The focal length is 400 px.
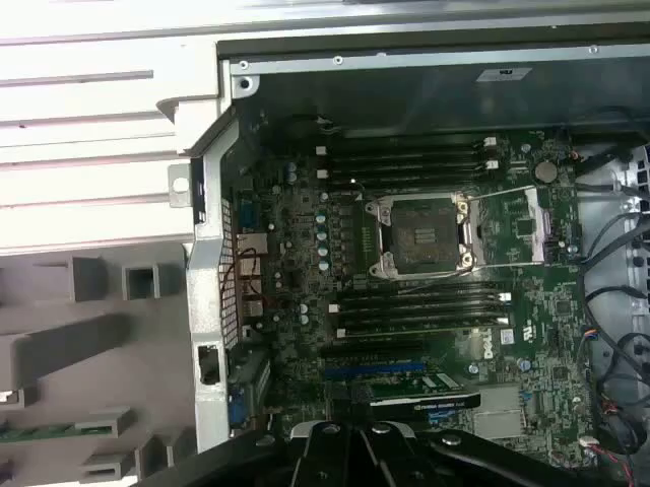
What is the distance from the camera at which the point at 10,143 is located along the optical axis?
14.73 inches

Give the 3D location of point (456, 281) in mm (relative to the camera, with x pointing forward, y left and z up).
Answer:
(358, -117, -30)

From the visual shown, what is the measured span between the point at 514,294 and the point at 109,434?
1.222ft

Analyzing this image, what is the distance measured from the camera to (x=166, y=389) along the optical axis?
36.2cm

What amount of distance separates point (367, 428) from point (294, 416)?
254mm

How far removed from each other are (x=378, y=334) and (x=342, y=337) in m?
0.037

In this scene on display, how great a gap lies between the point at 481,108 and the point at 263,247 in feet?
0.669

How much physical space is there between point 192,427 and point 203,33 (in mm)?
369

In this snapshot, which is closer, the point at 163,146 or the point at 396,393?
the point at 396,393

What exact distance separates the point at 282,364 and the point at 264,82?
234mm

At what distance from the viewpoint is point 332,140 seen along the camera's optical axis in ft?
1.180

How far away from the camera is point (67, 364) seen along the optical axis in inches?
11.18

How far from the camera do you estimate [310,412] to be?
34.6 cm

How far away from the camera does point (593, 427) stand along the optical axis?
1.173ft

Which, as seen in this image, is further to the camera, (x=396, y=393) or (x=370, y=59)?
(x=396, y=393)

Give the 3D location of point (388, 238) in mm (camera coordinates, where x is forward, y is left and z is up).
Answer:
(357, -56, 8)

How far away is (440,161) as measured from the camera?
0.361 m

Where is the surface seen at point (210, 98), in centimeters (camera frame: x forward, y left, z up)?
(21.0, 6.0, 7.9)

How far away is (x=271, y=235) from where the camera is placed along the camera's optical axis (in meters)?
0.357

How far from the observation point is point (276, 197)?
35.9cm

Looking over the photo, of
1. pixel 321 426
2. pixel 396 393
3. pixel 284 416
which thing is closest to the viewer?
pixel 321 426

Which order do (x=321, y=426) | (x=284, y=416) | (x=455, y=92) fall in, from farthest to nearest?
(x=284, y=416) > (x=455, y=92) > (x=321, y=426)
